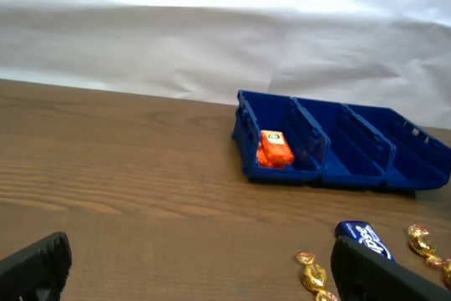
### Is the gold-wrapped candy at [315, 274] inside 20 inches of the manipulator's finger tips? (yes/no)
Yes

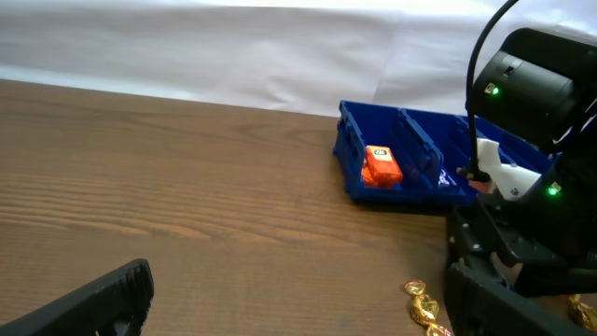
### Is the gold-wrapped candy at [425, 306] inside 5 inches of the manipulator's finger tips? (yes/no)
No

